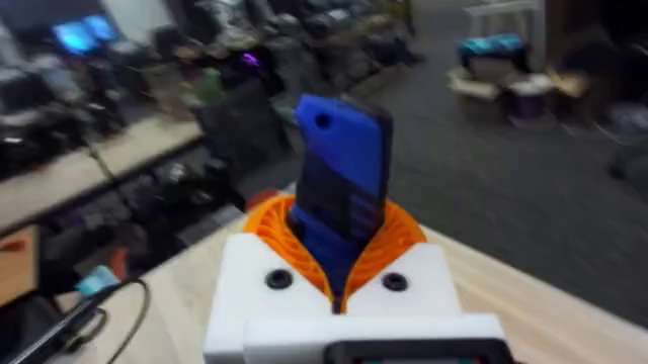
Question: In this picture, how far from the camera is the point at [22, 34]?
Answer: 175.2in

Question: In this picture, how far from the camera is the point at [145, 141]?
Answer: 90.4in

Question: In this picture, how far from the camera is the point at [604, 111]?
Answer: 112.4in

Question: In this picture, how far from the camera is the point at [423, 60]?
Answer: 207.6in

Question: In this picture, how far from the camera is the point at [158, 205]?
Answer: 95.8in

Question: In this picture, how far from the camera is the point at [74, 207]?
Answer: 71.9in

